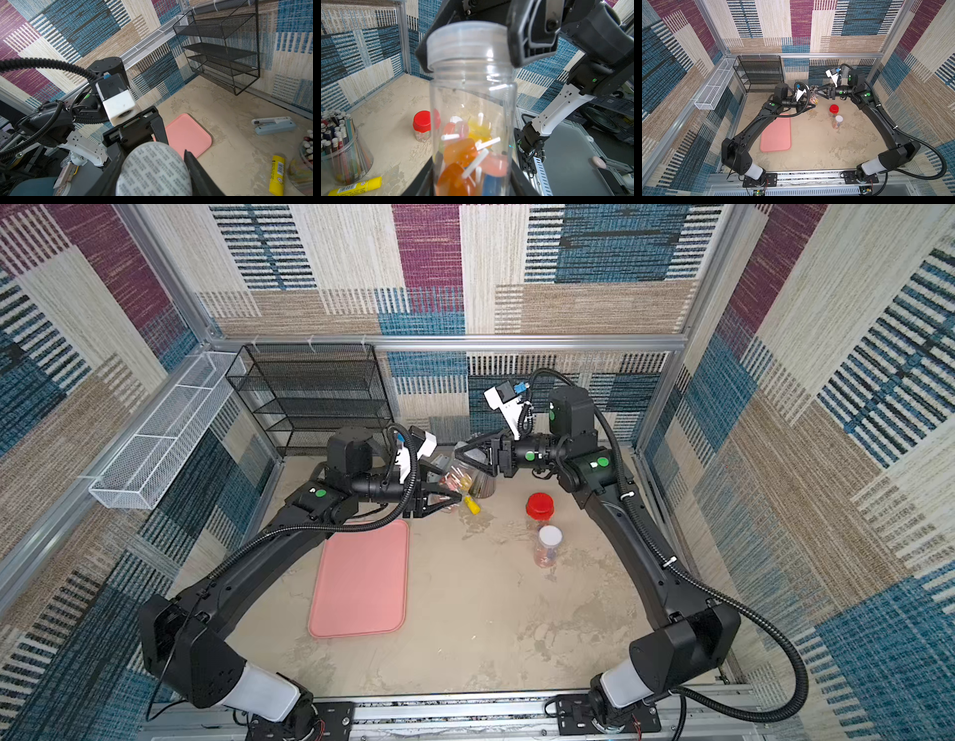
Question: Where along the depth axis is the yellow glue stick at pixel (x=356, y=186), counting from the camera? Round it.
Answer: The estimated depth of the yellow glue stick at pixel (x=356, y=186) from the camera is 0.27 m.

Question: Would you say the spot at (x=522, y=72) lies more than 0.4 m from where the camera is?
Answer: yep

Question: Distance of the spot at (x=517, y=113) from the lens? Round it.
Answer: From the look of it, the spot at (x=517, y=113) is 0.70 m from the camera.

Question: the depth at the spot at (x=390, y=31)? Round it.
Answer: The range from the camera to the spot at (x=390, y=31) is 0.55 m.

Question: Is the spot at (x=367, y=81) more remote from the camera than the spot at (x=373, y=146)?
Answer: yep

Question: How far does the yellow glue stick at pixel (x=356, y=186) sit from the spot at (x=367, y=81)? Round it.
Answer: Measured in 3D, the distance from the spot at (x=367, y=81) to the yellow glue stick at pixel (x=356, y=186) is 0.41 m.

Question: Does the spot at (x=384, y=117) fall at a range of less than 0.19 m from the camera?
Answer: nope

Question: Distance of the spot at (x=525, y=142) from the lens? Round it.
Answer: The z-distance from the camera to the spot at (x=525, y=142) is 0.47 m.

